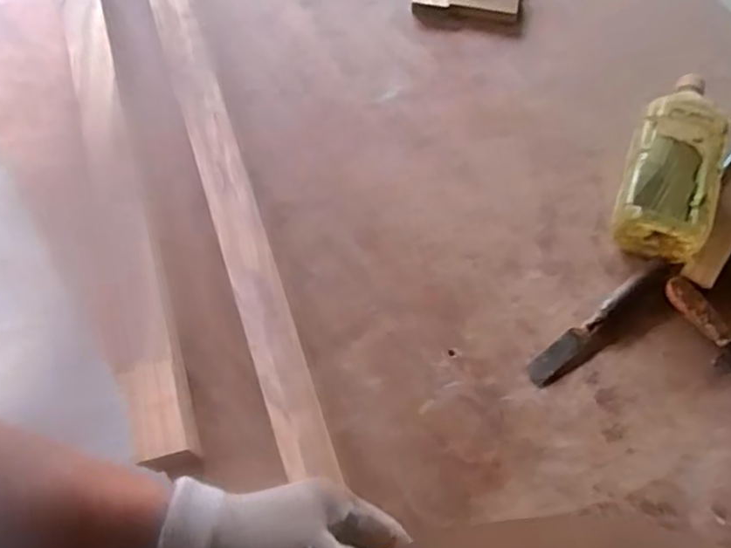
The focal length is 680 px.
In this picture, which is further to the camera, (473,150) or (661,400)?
(473,150)

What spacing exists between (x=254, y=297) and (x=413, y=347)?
159mm

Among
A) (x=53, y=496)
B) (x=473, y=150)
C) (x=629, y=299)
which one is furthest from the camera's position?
(x=473, y=150)

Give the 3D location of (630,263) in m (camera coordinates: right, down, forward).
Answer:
(0.279, -0.009, 0.695)

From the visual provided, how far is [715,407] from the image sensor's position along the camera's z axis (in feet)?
2.058

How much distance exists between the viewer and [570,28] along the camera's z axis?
832 millimetres

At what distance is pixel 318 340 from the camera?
2.205ft

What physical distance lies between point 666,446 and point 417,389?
24.5 centimetres

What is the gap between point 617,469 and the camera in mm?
607

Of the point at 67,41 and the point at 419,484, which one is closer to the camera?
the point at 419,484

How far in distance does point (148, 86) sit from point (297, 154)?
165 millimetres

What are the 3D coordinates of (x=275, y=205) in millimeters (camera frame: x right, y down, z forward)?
(-92, -69, 743)

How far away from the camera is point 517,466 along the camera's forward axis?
61.2cm

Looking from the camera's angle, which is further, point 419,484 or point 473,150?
point 473,150

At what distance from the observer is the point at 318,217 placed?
0.739 m

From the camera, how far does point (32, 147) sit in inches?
30.33

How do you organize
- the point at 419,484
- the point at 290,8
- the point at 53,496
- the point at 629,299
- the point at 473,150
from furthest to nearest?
the point at 290,8 > the point at 473,150 > the point at 629,299 > the point at 419,484 > the point at 53,496

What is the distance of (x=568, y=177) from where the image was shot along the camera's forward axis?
2.417 ft

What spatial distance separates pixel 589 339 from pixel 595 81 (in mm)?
310

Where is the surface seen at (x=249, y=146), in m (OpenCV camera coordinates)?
(-0.124, -0.137, 0.783)

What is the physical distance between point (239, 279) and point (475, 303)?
233 mm

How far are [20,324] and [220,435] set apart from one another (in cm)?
108.3

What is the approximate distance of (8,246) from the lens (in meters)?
1.580
